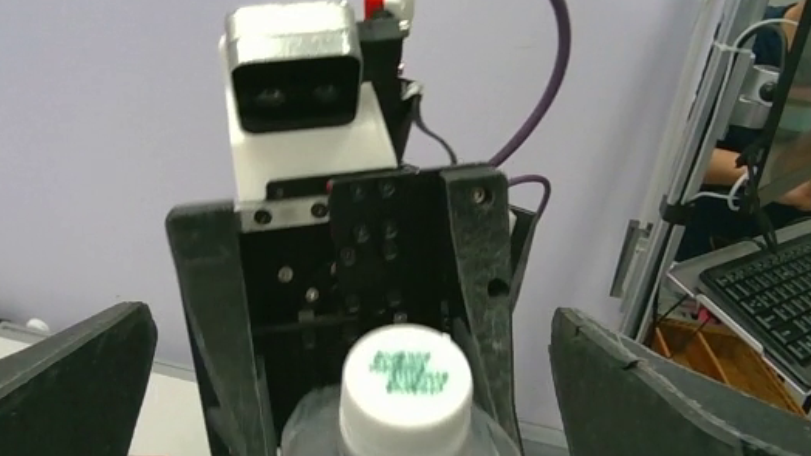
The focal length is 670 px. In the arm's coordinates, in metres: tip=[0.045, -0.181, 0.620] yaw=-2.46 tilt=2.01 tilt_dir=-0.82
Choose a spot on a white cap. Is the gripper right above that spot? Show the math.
White cap: at (406, 384)
Spot straight below the gripper: (342, 359)
Gap right in the picture ≈ 0.015 m
Gap up in the picture ≈ -0.008 m
Picture right, in the arm's axes = (cos(yaw), sin(yaw)) = (cos(-2.46), sin(-2.46)) = (-0.777, -0.630)
Picture up, in the arm's axes = (-sin(yaw), cos(yaw)) = (0.630, -0.777)
Move = gap right × picture right + gap up × picture up = 0.015 × (-0.777, -0.630) + (-0.008) × (0.630, -0.777) = (-0.017, -0.003) m
Target = tip + move = (0.045, -0.181) + (-0.017, -0.003) = (0.028, -0.184) m
Distance to move = √((-0.017)² + (-0.003)²) = 0.017 m
Lined up (within 0.02 m)? 0.017 < 0.02, so yes
